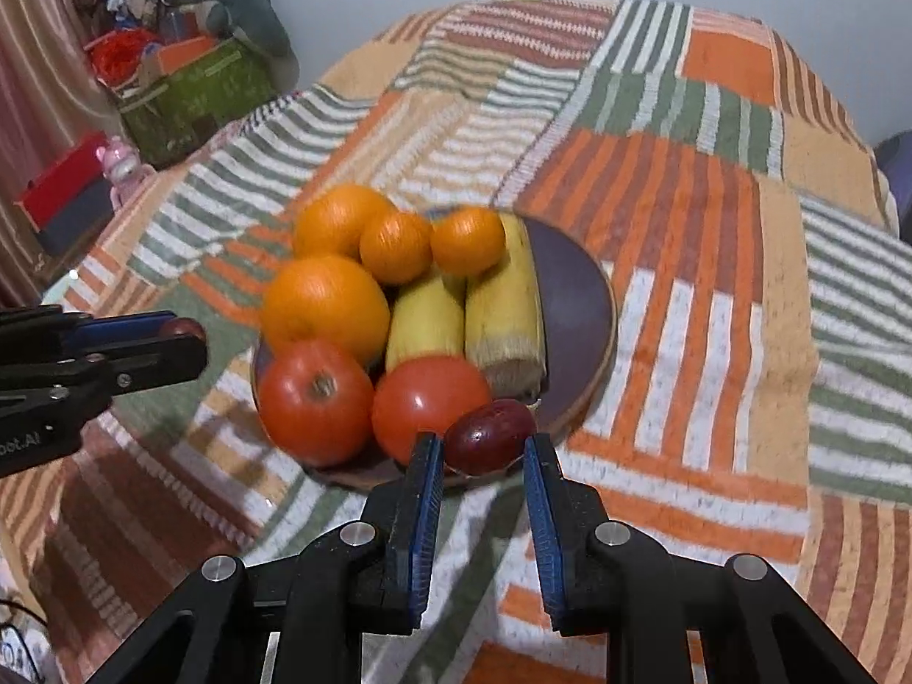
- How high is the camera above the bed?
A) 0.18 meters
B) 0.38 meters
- A) 0.18 meters
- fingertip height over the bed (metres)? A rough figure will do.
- 0.05 meters
